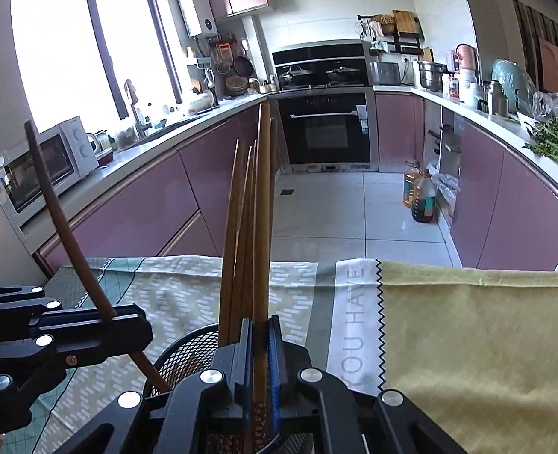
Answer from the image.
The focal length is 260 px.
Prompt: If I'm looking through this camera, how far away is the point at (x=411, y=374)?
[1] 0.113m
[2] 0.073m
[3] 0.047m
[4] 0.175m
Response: 4

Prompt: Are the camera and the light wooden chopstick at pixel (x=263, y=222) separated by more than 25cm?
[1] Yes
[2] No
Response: 2

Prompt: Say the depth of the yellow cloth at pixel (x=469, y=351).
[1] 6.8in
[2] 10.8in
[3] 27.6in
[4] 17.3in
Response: 1

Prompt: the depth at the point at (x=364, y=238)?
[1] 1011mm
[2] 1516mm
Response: 2

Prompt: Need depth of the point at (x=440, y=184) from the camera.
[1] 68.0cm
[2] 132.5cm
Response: 2

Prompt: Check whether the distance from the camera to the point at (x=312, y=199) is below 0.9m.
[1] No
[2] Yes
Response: 1

